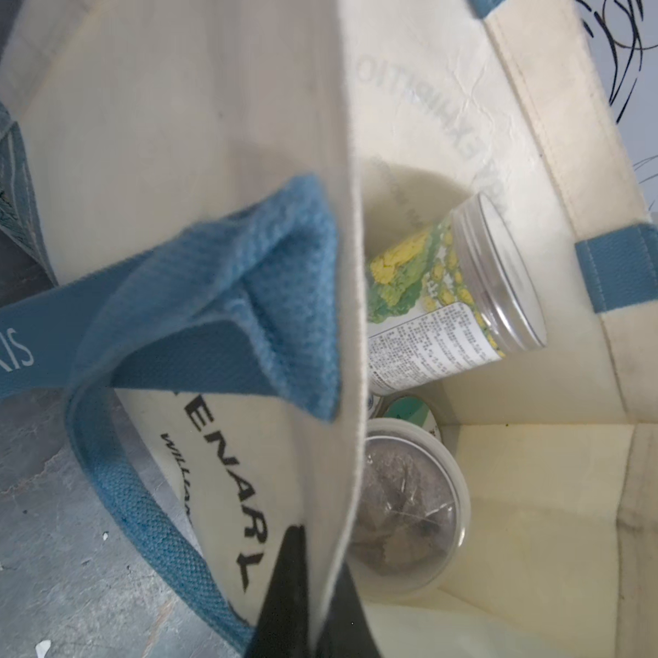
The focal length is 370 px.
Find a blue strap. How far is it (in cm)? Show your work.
Position in the image: (631, 264)
Edge pixels: (622, 228), (645, 301)
Size in pixels = √((645 − 622)² + (301 − 228)²) = 77 px
Real size ≈ 3.7 cm
Depth = focal length × real size / size in pixels = 370 × 3.7 / 77 = 17.8 cm
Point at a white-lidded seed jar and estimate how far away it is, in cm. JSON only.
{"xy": [452, 300], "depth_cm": 17.5}
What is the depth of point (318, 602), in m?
0.067
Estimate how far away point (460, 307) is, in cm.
17.3
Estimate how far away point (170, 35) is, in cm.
7.6
